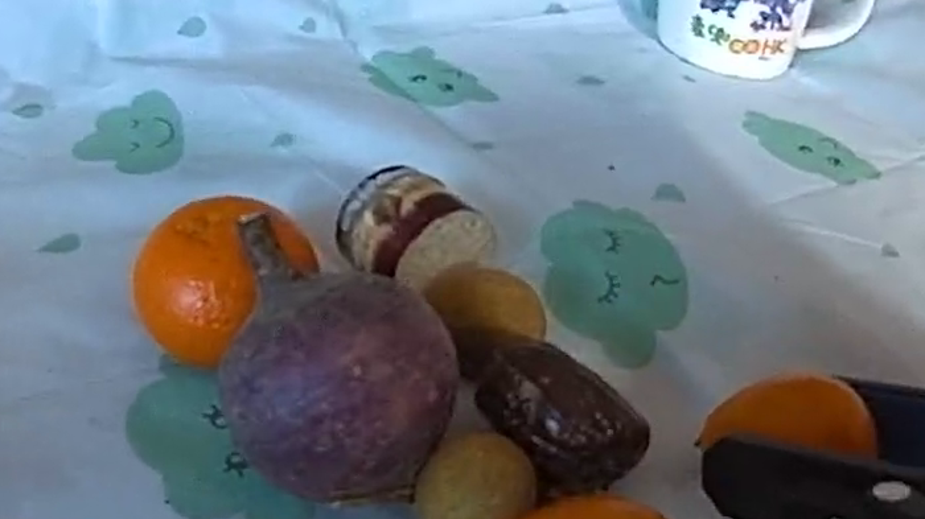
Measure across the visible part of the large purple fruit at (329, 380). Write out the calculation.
Actual size ≈ 4.4 cm
Opposite edges: (238, 333), (440, 438)
Size in pixels = sqrt((440 - 238)^2 + (438 - 333)^2) = 228 px
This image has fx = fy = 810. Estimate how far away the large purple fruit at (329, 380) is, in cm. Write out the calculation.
Distance = focal length * actual size / size in pixels = 810 * 4.4 / 228 = 15.6 cm
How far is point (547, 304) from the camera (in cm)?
22.1
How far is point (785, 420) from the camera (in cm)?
15.6
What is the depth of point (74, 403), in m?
0.192
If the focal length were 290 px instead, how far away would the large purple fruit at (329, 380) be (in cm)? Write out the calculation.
Distance = focal length * actual size / size in pixels = 290 * 4.4 / 228 = 5.6 cm
